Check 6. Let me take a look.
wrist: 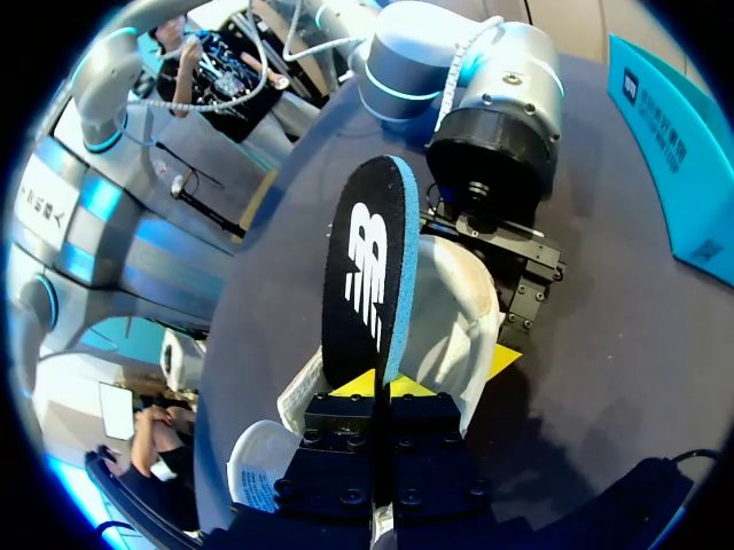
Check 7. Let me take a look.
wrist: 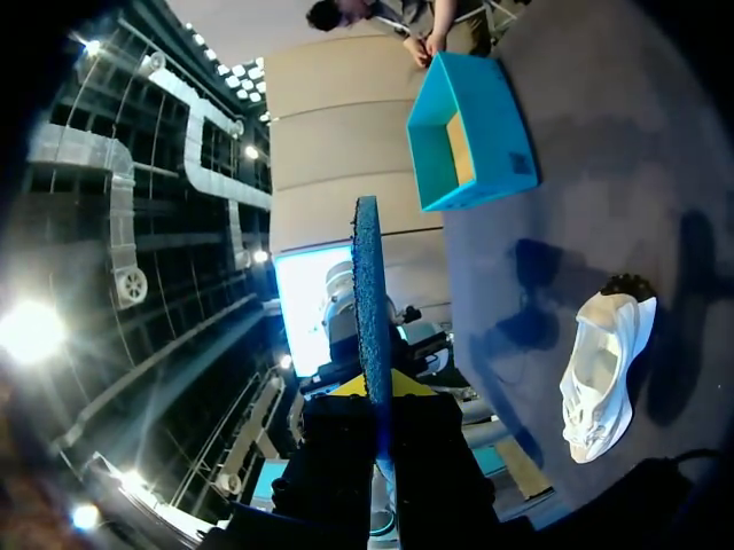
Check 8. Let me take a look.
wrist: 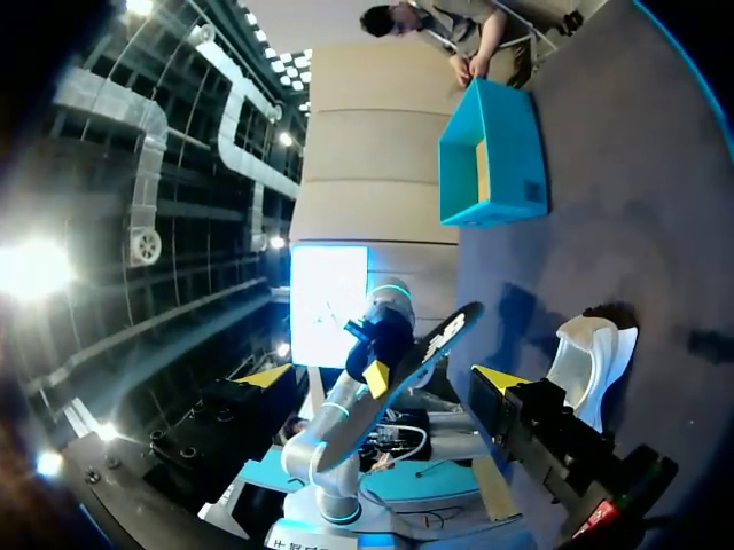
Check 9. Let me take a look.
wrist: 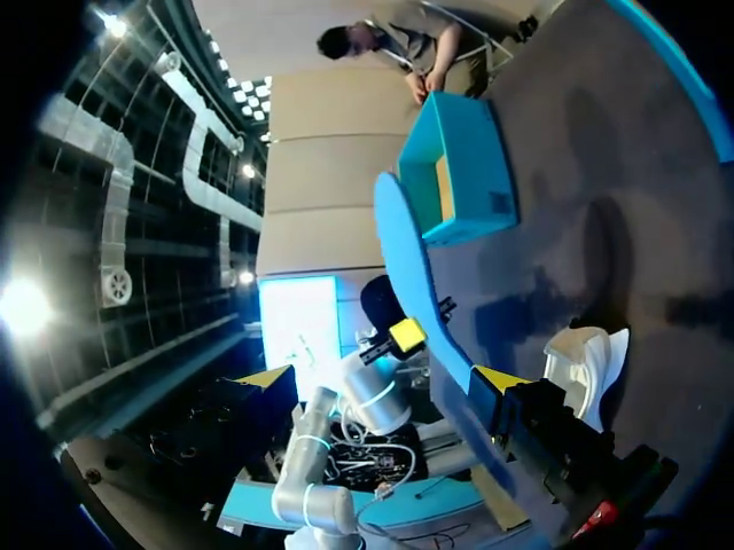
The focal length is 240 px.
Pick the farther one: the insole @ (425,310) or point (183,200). point (183,200)
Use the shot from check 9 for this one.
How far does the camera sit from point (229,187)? about 486.1 cm
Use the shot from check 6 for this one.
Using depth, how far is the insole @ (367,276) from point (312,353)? about 17.5 cm
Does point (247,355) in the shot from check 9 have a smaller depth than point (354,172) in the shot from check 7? no
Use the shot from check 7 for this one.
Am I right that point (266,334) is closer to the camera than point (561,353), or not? no
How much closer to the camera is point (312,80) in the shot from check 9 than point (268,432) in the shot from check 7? 335.9 cm
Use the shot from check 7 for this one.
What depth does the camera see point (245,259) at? about 548.6 cm
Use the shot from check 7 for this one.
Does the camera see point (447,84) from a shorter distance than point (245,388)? yes
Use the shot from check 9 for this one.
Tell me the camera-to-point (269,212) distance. about 208.1 cm
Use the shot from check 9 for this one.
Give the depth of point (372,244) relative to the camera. about 208.5 cm
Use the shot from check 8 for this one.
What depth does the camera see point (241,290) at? about 512.8 cm
